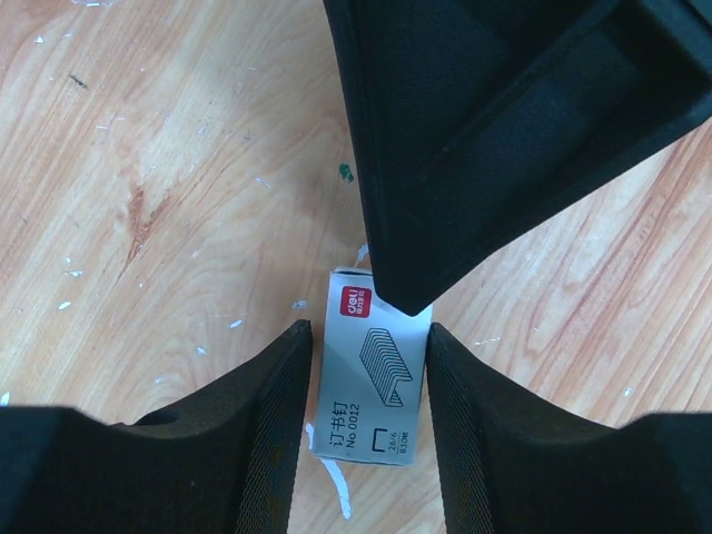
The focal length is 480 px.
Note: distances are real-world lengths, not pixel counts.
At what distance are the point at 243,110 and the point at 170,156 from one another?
27mm

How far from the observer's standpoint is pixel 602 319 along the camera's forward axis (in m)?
0.15

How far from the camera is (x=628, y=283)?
15.3cm

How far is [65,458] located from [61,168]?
145 mm

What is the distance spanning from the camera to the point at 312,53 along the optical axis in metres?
0.15

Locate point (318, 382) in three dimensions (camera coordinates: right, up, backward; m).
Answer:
(-0.011, -0.033, -0.139)

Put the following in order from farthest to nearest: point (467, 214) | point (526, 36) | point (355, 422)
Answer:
point (355, 422)
point (467, 214)
point (526, 36)

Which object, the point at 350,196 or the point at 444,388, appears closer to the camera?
the point at 444,388

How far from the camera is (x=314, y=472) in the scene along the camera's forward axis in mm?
155

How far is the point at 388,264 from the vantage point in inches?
4.35

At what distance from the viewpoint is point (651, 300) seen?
0.15m

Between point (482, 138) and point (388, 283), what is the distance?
0.134 feet

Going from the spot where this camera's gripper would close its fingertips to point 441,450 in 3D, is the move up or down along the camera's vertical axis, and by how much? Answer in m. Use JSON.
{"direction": "down", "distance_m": 0.023}

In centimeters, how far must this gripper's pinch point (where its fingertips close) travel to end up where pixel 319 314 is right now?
1.7

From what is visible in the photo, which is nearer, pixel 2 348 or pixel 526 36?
pixel 526 36

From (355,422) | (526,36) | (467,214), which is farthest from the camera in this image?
(355,422)

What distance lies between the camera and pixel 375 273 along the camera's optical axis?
0.374 ft

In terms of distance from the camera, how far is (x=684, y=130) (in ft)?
0.24

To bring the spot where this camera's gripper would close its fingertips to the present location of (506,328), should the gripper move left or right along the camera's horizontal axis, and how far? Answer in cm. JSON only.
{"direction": "right", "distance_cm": 4.5}

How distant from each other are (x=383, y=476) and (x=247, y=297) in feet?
0.24

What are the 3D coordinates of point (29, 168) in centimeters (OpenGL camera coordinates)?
(-10.2, 3.1, -15.2)

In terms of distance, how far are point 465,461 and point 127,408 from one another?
0.12 meters

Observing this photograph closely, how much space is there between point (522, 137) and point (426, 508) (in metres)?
0.12

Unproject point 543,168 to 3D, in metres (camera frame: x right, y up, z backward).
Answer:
(0.035, 0.019, -0.090)

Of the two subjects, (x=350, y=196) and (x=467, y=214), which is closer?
(x=467, y=214)

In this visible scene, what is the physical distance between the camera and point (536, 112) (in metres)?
0.08

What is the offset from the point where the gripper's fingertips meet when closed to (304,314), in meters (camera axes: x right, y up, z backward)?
(-0.020, 0.005, -0.005)
